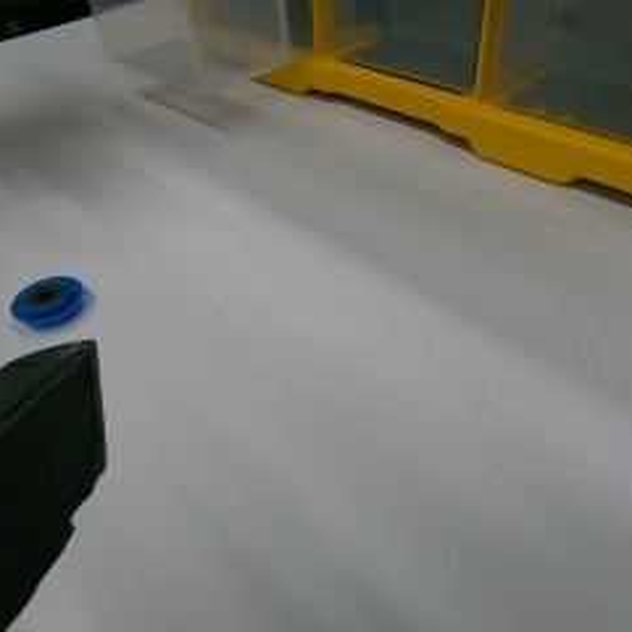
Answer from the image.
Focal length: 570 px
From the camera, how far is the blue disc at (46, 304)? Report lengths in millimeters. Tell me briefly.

234 mm or so.

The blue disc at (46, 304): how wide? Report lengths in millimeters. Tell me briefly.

27 mm

